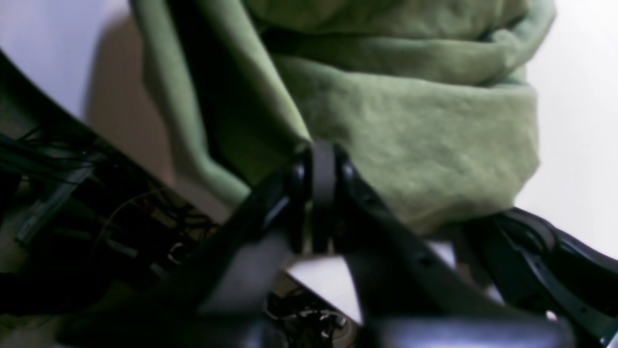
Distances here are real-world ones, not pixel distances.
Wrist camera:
- point-to-point distance point (x=136, y=92)–point (x=104, y=125): 0.025 metres.
- point (x=601, y=206) range from camera: 0.187 metres.
- depth of point (x=577, y=56): 0.226 metres.
- nearer of point (x=104, y=125) and point (x=191, y=223): Point (x=104, y=125).
- point (x=136, y=92) z-depth: 0.149 metres.
- point (x=91, y=51) depth (from camera): 0.150 metres.
- distance camera to point (x=93, y=52): 0.150 metres.
